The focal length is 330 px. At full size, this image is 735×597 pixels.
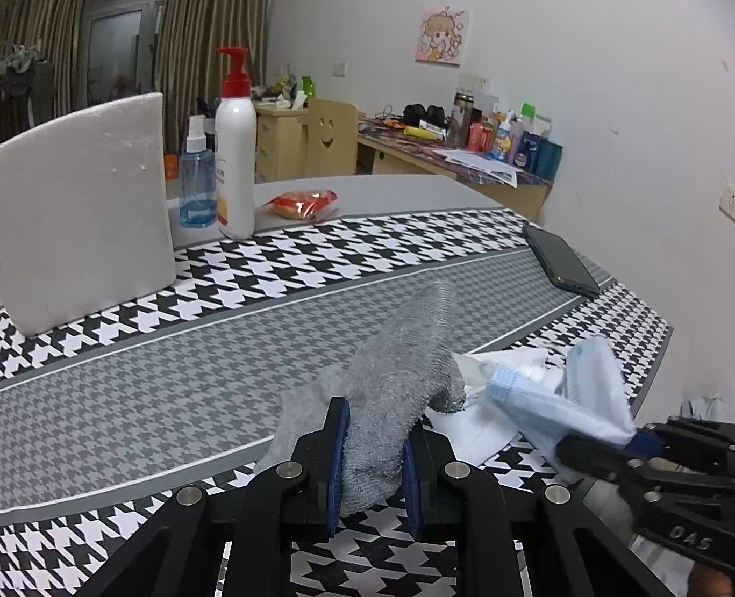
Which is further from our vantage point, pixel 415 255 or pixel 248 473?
pixel 415 255

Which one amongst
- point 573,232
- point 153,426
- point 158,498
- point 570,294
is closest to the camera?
point 158,498

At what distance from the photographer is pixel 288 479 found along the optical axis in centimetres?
7.1

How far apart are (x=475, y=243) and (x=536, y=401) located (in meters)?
0.282

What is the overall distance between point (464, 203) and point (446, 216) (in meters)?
0.096

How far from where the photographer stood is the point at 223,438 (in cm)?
15.3

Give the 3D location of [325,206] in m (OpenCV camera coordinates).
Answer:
(-0.048, -0.107, 0.371)

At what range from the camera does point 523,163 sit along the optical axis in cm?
102.2

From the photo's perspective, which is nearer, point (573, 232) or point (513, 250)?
point (513, 250)

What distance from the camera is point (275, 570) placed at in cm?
4.3

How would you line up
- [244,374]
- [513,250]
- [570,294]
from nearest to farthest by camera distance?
[244,374], [570,294], [513,250]

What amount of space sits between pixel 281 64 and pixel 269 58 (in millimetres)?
387

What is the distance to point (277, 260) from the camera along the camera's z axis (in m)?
0.299

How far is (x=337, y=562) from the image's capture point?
11.1 cm

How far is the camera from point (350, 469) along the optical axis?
9.2 cm

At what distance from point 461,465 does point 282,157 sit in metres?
1.840

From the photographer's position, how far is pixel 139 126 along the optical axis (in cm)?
15.9

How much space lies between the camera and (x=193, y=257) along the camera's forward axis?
28.6cm

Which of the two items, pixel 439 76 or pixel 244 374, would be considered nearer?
pixel 244 374

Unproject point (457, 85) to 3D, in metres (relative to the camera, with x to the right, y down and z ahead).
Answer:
(0.397, -0.963, 1.224)

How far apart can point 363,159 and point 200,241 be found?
913 mm

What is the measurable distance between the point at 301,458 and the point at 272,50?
3.754 m

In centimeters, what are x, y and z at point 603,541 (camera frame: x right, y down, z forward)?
(5.0, 5.0, 4.2)
